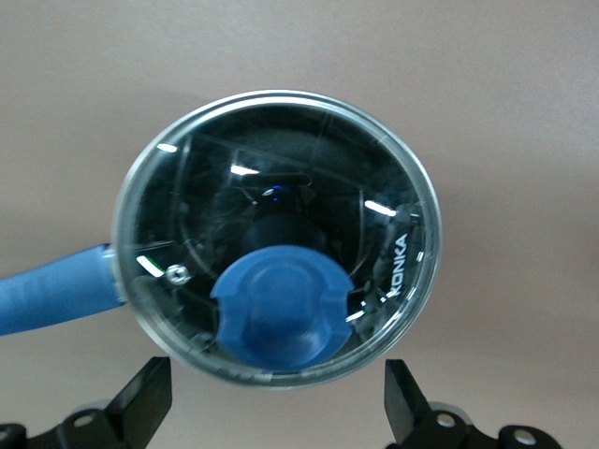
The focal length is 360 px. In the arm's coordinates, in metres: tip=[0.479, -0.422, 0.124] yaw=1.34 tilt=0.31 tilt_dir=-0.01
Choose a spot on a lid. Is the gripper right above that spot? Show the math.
Lid: at (277, 222)
Spot straight below the gripper: (279, 365)
Error right in the picture ≈ 0.002 m
Error up in the picture ≈ 0.053 m
Picture right, in the arm's axes = (cos(yaw), sin(yaw)) = (cos(1.34), sin(1.34)) = (0.229, 0.973)
Picture up, in the arm's axes = (-sin(yaw), cos(yaw)) = (-0.973, 0.229)
Move = error right * picture right + error up * picture up = 0.002 * (0.229, 0.973) + 0.053 * (-0.973, 0.229) = (-0.051, 0.014) m
Goal = tip + move = (0.479, -0.422) + (-0.051, 0.014) = (0.428, -0.408) m
Length of the move = sqrt((-0.051)^2 + 0.014^2) = 0.053 m
Lined up (within 0.02 m)? 0.053 >= 0.02, so no
